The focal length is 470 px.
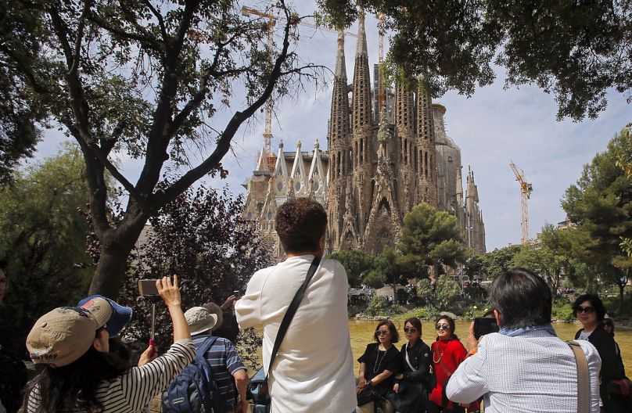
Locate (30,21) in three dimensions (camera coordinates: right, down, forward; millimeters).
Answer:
(-3237, -2094, 5332)

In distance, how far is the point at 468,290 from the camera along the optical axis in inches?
1232

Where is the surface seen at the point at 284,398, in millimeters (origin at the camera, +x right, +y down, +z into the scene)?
(-130, 788, 1933)

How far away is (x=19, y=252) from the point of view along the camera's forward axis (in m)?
12.2

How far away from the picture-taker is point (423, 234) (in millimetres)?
33562

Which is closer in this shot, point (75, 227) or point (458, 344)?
point (458, 344)

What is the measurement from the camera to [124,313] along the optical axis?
2229 mm

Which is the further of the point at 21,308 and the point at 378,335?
the point at 21,308

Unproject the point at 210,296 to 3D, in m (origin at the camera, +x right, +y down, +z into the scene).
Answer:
(-1.50, 1.27, 6.66)

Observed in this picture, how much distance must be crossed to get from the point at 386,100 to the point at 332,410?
178 feet

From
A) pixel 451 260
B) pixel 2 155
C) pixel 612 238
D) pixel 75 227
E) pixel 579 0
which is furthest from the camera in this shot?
pixel 451 260

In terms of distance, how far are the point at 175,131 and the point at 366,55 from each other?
48.8 metres

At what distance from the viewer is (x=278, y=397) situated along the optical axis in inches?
76.9

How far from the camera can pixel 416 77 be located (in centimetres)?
793

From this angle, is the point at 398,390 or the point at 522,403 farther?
the point at 398,390

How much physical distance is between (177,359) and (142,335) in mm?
5214

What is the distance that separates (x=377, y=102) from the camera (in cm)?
5788

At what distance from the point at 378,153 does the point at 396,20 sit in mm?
41346

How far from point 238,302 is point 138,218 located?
9.27ft

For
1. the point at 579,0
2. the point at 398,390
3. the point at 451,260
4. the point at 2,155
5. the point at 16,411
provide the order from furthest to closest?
the point at 451,260 > the point at 2,155 > the point at 579,0 > the point at 398,390 > the point at 16,411

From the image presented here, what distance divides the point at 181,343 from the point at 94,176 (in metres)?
3.46

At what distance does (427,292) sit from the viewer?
28719 mm

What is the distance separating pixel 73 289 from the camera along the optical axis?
9867 mm
